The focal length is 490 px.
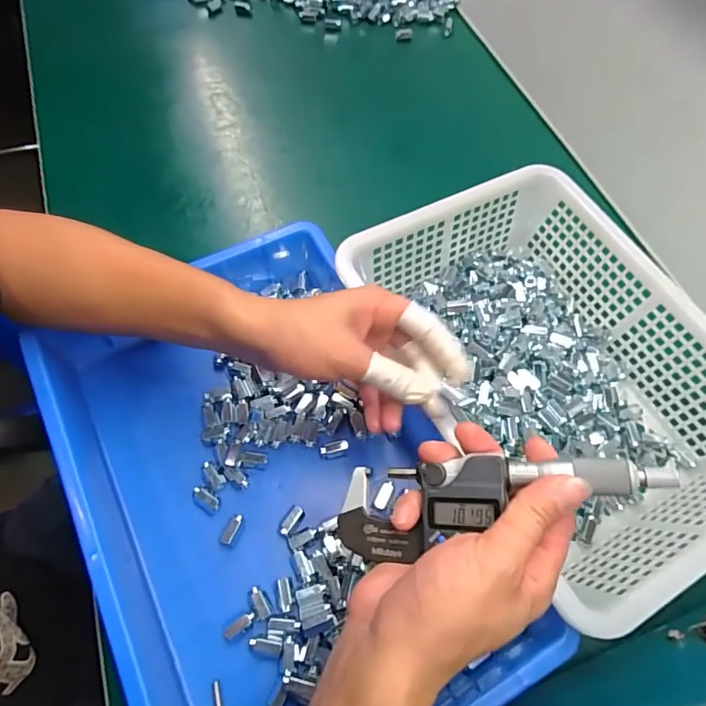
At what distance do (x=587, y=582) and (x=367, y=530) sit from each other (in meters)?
0.169

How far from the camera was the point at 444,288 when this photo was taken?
0.437 meters

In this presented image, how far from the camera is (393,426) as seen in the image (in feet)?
1.024

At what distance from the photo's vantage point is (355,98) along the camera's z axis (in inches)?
23.94

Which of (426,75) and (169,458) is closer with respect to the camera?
(169,458)

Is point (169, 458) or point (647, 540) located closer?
point (647, 540)

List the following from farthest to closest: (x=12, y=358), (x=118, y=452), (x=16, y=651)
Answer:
(x=12, y=358) > (x=118, y=452) > (x=16, y=651)

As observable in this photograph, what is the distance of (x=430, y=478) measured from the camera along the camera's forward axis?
0.253 metres

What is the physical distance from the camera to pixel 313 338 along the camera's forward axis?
0.288 m

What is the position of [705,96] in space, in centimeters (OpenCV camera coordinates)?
(32.0, -23.3, 44.4)

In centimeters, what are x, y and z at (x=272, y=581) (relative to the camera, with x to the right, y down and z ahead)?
(-5.7, 16.1, 34.5)

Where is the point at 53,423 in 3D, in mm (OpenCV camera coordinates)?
(-208, 49, 339)

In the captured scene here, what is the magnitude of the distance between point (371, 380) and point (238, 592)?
18.4 centimetres

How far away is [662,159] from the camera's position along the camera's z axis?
51.8cm

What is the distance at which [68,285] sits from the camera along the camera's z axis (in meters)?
0.316

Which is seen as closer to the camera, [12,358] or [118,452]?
[118,452]

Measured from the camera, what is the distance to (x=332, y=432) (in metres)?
0.399

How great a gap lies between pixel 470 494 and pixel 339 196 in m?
0.406

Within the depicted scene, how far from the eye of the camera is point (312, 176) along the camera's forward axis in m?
0.548

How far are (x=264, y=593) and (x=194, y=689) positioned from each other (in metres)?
0.069

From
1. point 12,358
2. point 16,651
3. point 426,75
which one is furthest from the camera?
point 12,358

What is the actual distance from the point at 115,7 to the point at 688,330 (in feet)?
2.645

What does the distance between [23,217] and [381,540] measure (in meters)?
0.310
